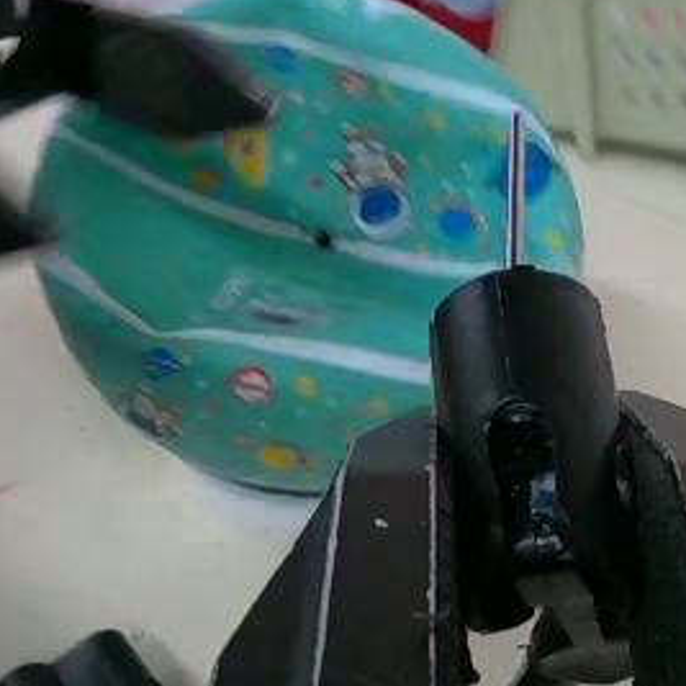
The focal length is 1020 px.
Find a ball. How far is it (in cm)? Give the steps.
Pixel: (299, 250)
Edges: (95, 384), (482, 55)
Apparent size = √((482 − 95)² + (384 − 55)²) = 508 px
True size ≈ 15.3 cm
Depth = focal length × true size ÷ apparent size = 1020 × 15.3 ÷ 508 = 30.7 cm
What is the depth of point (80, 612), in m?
0.312
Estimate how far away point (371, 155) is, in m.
0.315
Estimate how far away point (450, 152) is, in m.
0.307
